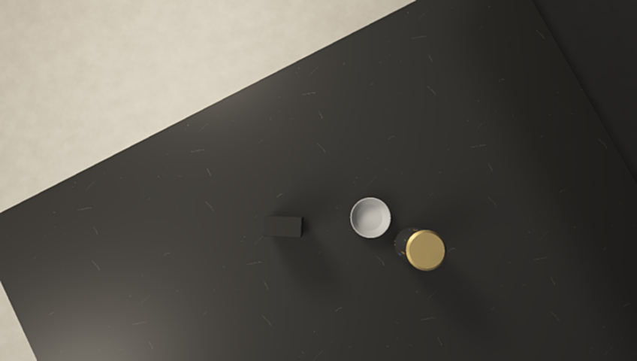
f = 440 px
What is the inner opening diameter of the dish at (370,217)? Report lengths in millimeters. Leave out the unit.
72
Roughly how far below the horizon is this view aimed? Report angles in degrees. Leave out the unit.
86
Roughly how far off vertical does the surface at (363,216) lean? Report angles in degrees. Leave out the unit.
90
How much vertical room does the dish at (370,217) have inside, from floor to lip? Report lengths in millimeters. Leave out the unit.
20
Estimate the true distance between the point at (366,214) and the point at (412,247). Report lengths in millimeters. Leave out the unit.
144
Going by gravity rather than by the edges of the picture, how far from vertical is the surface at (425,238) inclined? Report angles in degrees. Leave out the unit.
90
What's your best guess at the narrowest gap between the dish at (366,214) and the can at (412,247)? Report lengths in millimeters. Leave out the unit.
25
